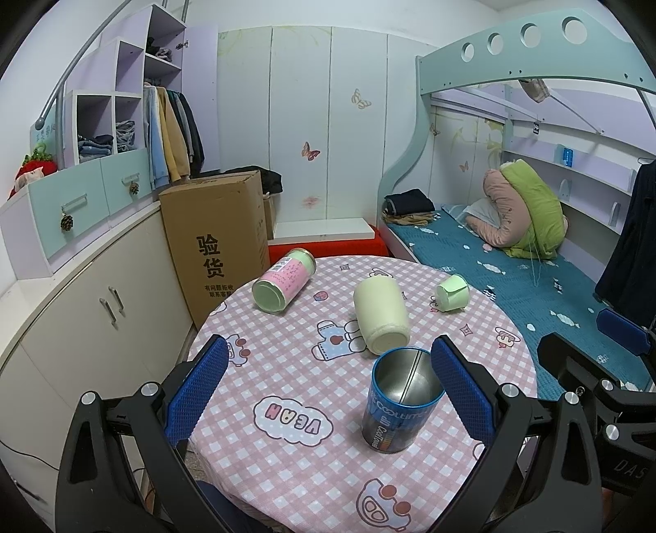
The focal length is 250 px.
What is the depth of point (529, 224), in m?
1.135
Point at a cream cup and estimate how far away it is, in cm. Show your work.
Position in the image: (381, 314)
Edges: (357, 318), (405, 304)
Span in the image = √((405 - 357)² + (318 - 304)²) = 50 px
Actual span ≈ 7.2 cm
Depth = focal length × actual span / span in the image = 250 × 7.2 / 50 = 36.0 cm
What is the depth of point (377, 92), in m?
1.423
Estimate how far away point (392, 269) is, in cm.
57.0
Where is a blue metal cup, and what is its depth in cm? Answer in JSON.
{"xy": [400, 396], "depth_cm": 19.8}
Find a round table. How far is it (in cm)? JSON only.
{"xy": [287, 472], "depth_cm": 20.0}
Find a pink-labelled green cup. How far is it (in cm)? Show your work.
Position in the image: (283, 281)
Edges: (272, 266), (297, 295)
Span in the image = √((297 - 272)² + (295 - 266)²) = 38 px
Actual span ≈ 6.6 cm
Depth = focal length × actual span / span in the image = 250 × 6.6 / 38 = 43.4 cm
